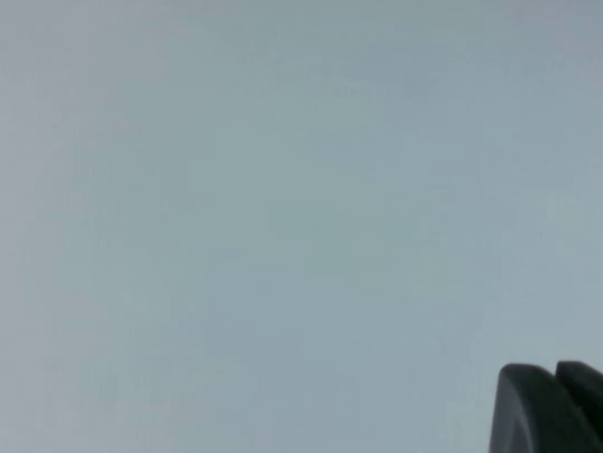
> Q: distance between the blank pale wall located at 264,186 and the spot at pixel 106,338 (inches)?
Looks like 5.3 in.
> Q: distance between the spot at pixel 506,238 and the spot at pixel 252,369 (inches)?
Looks like 6.7 in.
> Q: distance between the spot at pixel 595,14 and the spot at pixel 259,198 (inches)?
Looks like 9.1 in.
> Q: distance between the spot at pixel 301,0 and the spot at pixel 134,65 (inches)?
Looks like 4.3 in.
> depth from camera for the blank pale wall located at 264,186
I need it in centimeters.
About 41.1 cm from the camera.
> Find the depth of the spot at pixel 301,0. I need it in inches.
Estimated at 16.5 in.
